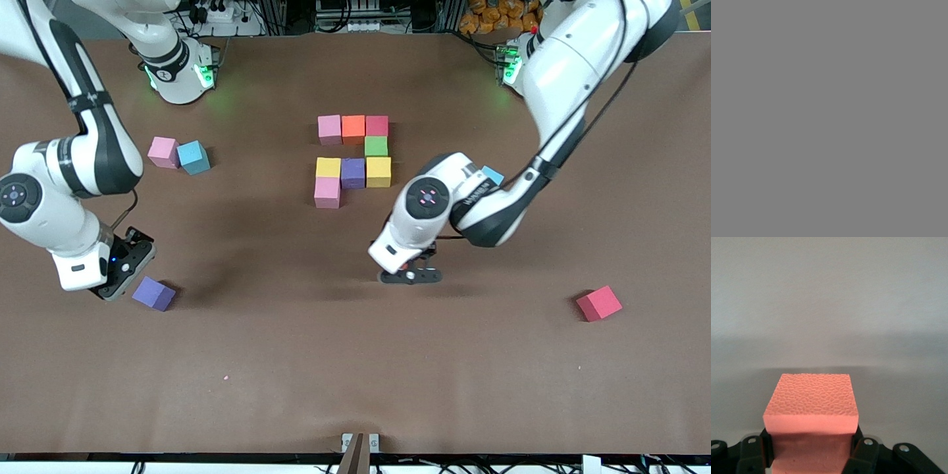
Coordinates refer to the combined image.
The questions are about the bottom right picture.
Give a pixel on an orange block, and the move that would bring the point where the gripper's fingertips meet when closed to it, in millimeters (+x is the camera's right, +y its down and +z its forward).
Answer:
[812, 410], offset (2, -29, -42)

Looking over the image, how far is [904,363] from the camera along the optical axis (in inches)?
9.73

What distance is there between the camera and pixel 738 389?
0.775 ft

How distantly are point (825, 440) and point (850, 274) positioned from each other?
0.185m

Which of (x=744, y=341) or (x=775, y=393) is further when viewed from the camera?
(x=744, y=341)

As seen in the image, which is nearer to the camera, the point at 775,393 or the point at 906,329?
the point at 775,393

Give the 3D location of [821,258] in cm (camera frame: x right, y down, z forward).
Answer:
(-1.0, -11.2, 22.2)

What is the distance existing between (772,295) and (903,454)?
204 millimetres

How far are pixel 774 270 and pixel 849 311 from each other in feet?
0.326

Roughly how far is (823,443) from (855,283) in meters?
0.181

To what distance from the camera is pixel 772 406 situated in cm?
12.5

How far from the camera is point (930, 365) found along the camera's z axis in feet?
0.820

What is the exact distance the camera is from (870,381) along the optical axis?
247mm

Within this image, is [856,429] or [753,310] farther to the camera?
[753,310]

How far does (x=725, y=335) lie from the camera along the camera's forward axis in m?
0.226

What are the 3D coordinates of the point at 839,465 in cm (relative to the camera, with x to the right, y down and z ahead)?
(0.7, 7.6, 13.1)

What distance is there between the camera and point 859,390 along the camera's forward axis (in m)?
0.248

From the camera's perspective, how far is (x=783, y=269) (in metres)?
0.221
